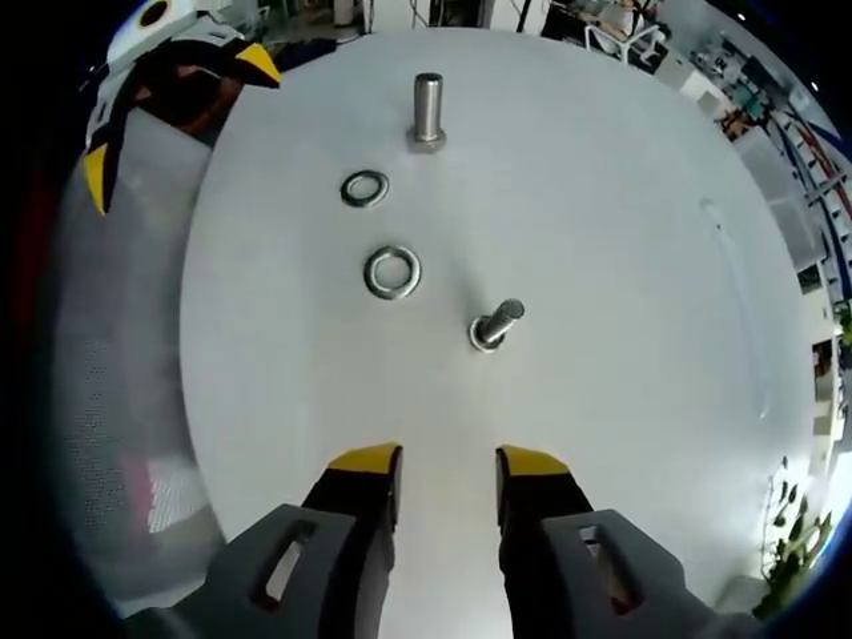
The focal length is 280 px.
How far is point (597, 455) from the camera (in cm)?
14.6
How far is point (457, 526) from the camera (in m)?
0.135
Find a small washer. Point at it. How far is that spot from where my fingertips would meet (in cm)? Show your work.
Where the fingertips would meet: pixel (445, 454), depth ≈ 12.5 cm
Small washer: pixel (401, 292), depth ≈ 16.3 cm
Ahead = object depth - fingertip depth = 16.3 - 12.5 = 3.8 cm
Right of the fingertips ≈ -2.5 cm
Down from the fingertips ≈ -8.1 cm
Total distance = √(ahead² + right² + down²) = √(3.8² + (-2.5)² + (-8.1)²) = 9.3 cm
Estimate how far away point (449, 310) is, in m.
0.163
